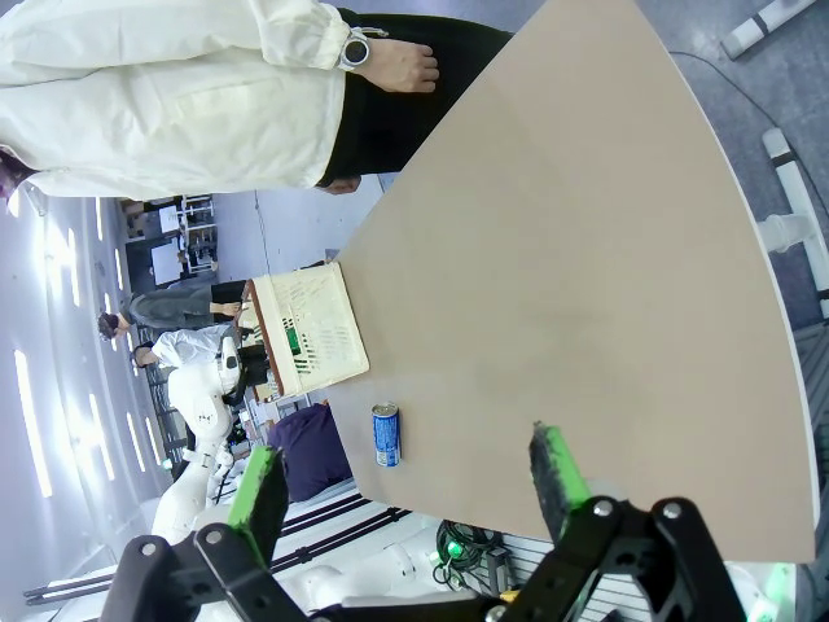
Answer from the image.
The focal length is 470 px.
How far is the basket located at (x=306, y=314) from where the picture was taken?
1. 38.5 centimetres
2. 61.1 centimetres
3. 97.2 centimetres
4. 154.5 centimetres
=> 3
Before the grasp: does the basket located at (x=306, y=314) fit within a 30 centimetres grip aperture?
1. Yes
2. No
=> 1
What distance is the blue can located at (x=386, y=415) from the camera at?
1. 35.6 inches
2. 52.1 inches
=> 1
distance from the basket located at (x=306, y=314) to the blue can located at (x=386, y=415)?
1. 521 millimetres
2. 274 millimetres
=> 2
